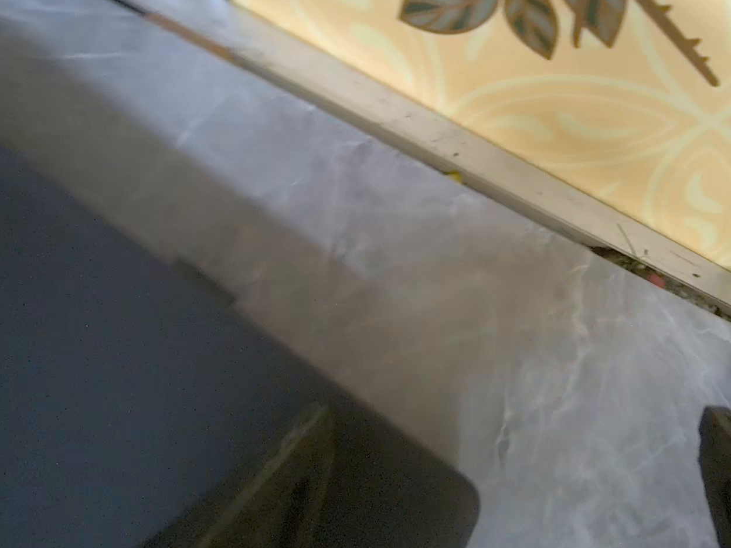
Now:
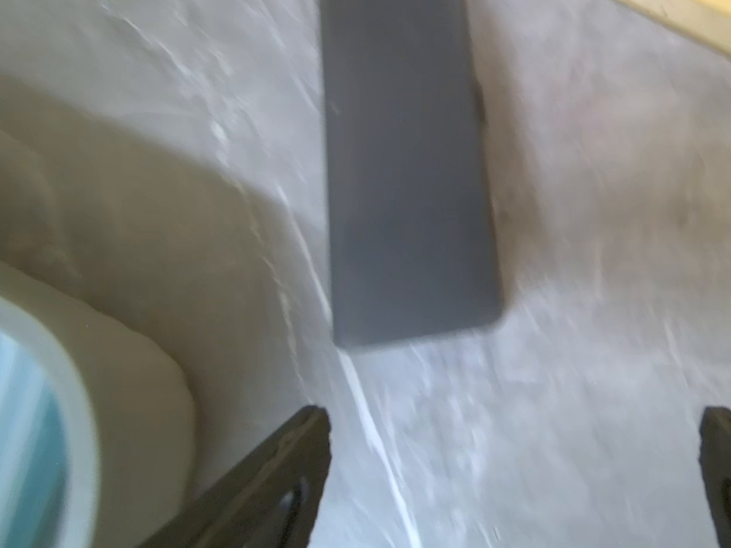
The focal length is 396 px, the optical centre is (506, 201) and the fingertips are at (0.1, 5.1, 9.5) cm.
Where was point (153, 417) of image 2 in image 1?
out of view
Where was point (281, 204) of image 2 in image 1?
out of view
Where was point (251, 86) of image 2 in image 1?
out of view
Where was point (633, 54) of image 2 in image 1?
[423, 221]
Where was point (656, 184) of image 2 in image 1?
[469, 407]
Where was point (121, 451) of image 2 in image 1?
out of view
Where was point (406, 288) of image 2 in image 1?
out of view
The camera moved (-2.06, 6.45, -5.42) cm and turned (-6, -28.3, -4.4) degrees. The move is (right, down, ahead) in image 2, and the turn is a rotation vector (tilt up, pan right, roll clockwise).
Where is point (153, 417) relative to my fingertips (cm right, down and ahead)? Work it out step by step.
Match in image 1: out of view, so can't triangulate
Estimated depth ≈ 14.9 cm
Right of the camera ≈ -13.4 cm
Down from the camera ≈ 7.6 cm
Offset = (right, down, depth) − fingertips = (-13.4, 7.6, 14.9) − (0.1, 5.1, 9.5) = (-13.5, 2.5, 5.4) cm
Would the fingertips close on that exact spot? no
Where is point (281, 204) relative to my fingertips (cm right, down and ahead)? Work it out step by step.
Match in image 1: out of view, so can't triangulate
Estimated depth ≈ 19.9 cm
Right of the camera = (x − centre x) × depth / focal length = (281 − 506) × 19.9 / 396 = -11.3 cm
Down from the camera = (y − centre y) × depth / focal length = (204 − 201) × 19.9 / 396 = 0.2 cm
Offset = (right, down, depth) − fingertips = (-11.3, 0.2, 19.9) − (0.1, 5.1, 9.5) = (-11.4, -4.9, 10.4) cm
Would the fingertips close on that exact spot? no
